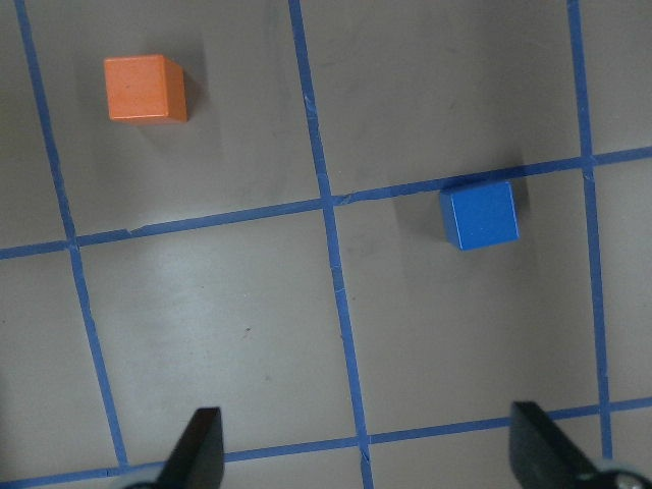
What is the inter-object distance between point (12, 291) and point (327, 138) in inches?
13.42

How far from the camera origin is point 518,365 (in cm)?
45.8

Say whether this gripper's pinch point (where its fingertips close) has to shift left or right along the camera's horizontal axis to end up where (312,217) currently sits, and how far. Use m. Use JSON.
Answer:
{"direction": "left", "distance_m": 0.027}

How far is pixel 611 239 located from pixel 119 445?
521mm

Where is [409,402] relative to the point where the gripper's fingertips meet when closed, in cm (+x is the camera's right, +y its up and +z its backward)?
(6.8, -9.8, -30.6)

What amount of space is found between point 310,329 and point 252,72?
0.24m

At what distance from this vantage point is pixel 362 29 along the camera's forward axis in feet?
1.37

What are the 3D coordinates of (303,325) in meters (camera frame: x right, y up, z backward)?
(-0.024, -0.078, -0.458)

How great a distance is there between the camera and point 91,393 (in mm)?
475

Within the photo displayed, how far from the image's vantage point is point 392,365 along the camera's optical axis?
1.514 feet

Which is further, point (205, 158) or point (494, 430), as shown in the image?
point (494, 430)

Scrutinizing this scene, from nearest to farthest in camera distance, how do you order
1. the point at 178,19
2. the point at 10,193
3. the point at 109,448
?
the point at 178,19 → the point at 10,193 → the point at 109,448

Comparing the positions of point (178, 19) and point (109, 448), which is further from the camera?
point (109, 448)

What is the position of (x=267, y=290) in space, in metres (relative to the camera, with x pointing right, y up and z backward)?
(-0.058, -0.044, -0.454)

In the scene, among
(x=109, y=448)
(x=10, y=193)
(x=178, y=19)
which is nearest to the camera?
(x=178, y=19)

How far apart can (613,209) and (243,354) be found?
1.222ft

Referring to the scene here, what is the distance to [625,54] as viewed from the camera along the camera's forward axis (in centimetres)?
41.3

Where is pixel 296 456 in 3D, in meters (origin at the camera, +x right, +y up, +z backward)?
(-0.031, -0.215, -0.479)

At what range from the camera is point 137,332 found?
0.46 metres

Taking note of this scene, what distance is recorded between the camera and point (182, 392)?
0.47 metres

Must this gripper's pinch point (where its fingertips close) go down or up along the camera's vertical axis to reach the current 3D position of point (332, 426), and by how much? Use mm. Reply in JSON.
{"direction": "down", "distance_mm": 124}

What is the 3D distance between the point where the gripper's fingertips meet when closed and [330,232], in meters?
0.29

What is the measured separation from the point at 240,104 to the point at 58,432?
1.243 ft

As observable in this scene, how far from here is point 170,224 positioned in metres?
0.45

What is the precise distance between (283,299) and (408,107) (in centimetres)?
21.1

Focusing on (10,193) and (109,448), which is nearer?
(10,193)

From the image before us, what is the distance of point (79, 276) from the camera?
457 mm
